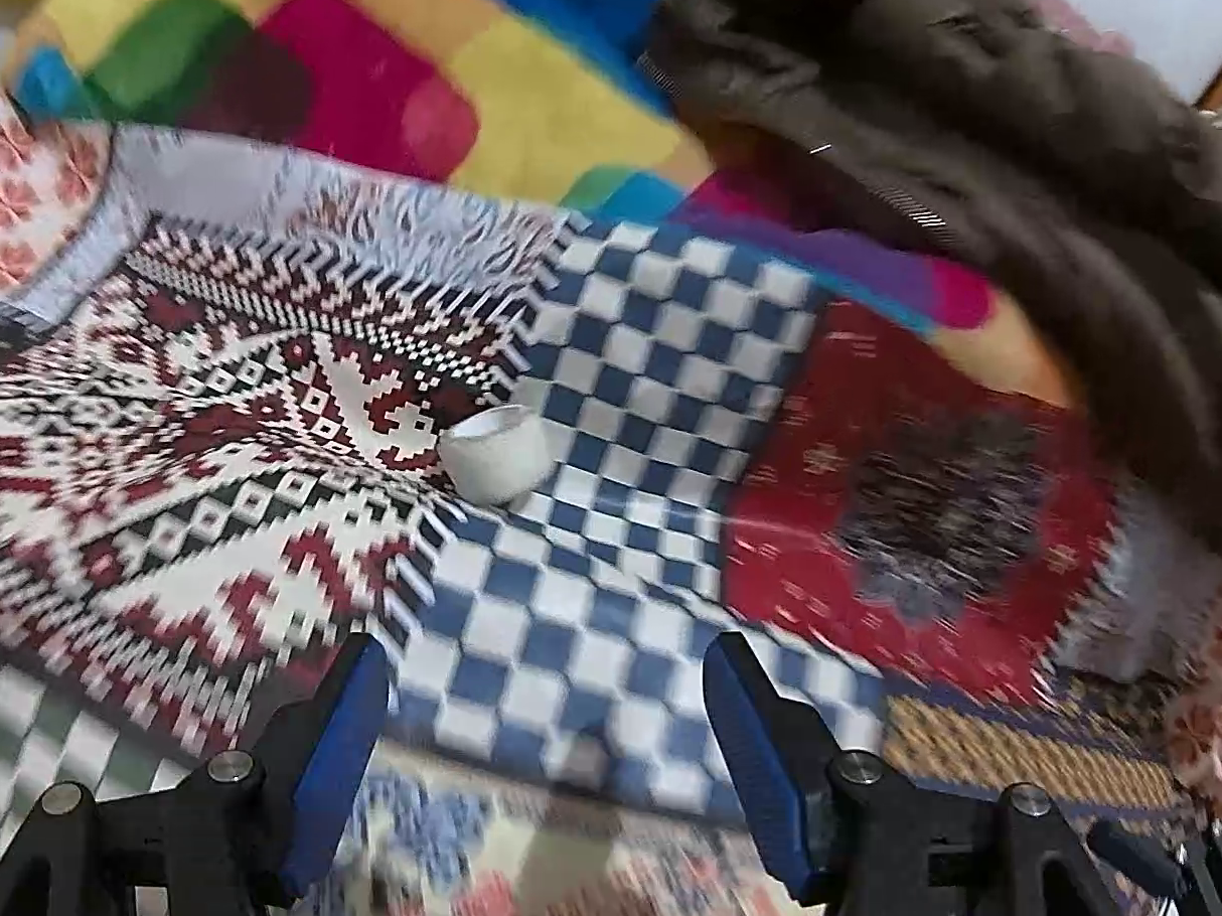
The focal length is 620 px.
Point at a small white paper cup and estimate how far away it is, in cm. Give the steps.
Pixel: (496, 460)
Endpoints: (446, 475), (548, 444)
Span in the image = √((548 − 446)² + (475 − 444)²) = 107 px
Physical span ≈ 3.6 cm
Distance from the camera = focal length × physical span ÷ span in the image = 620 × 3.6 ÷ 107 = 20.9 cm
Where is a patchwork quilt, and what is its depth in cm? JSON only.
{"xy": [617, 546], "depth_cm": 21.6}
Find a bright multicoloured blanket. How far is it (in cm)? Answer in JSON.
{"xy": [365, 52], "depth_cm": 23.0}
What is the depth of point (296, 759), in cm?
7.6
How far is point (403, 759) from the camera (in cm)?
14.2
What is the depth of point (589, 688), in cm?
15.9
